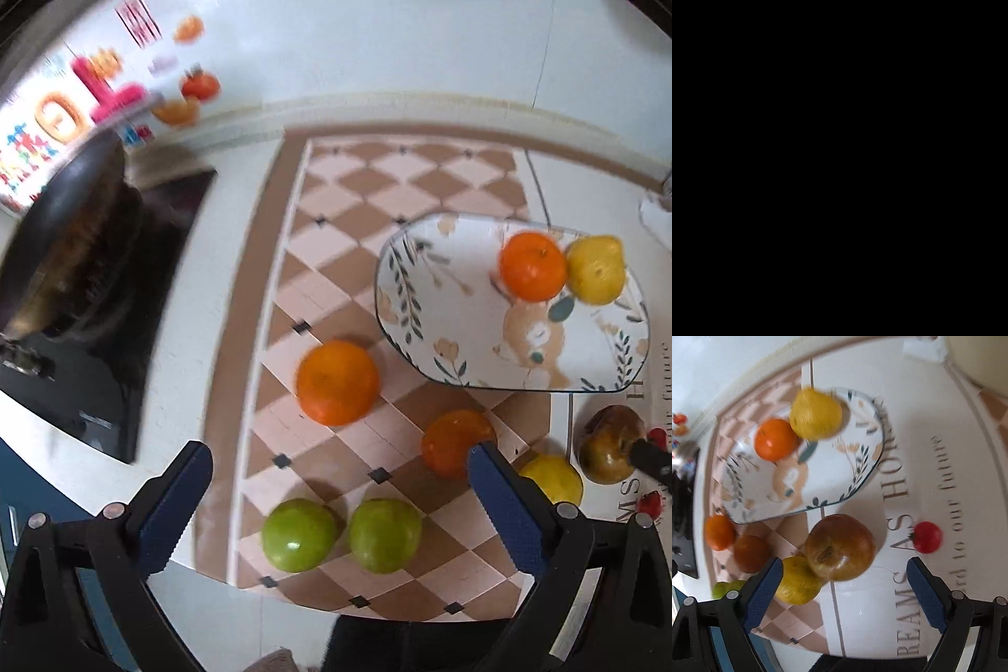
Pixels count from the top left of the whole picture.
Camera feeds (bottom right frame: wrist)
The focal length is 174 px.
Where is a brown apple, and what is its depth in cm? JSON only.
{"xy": [840, 547], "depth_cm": 14.1}
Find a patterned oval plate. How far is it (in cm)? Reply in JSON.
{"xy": [862, 477], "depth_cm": 16.7}
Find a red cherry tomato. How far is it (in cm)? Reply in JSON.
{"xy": [926, 537], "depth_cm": 14.5}
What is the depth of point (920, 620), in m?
0.156
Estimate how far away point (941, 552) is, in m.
0.159
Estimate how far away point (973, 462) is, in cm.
15.1
